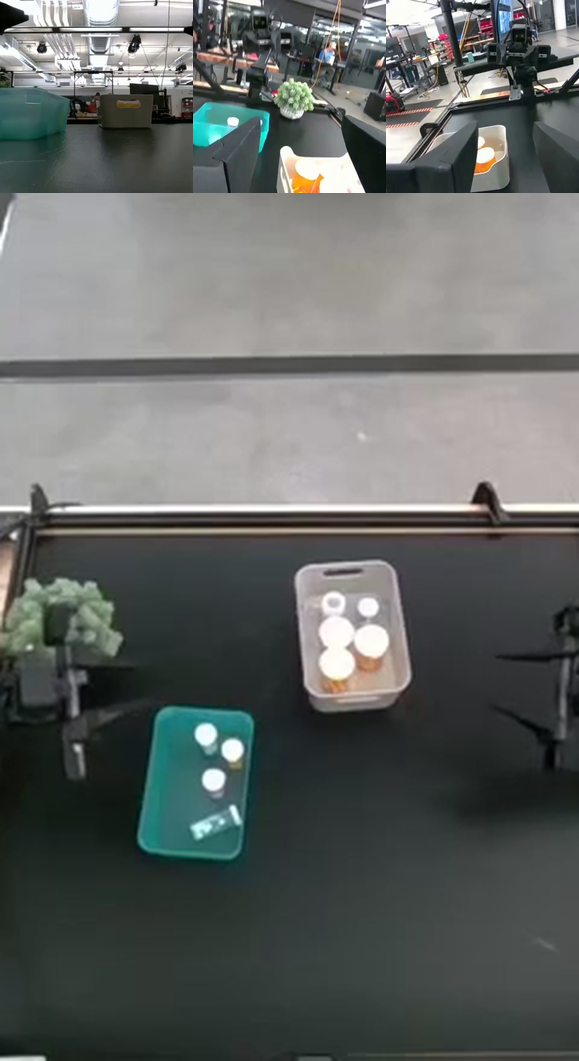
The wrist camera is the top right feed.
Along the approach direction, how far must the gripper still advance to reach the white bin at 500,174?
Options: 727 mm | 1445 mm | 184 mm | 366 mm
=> 184 mm
